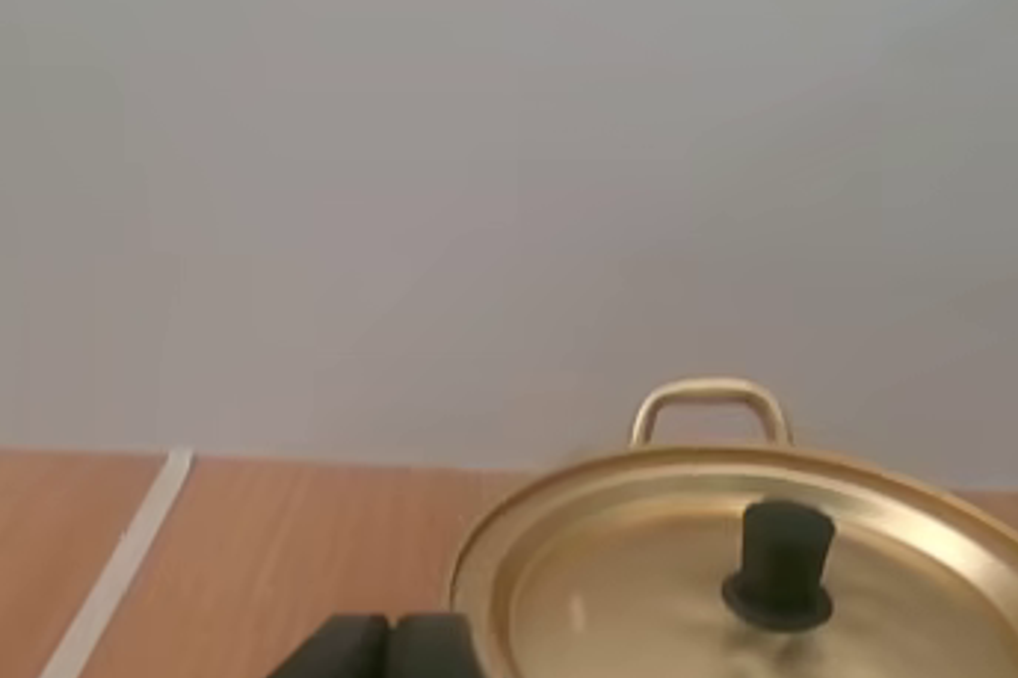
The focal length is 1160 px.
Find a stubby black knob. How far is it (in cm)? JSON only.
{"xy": [776, 590], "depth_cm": 28.4}
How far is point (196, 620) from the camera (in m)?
0.400
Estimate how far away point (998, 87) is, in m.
0.436
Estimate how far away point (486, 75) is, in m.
0.435
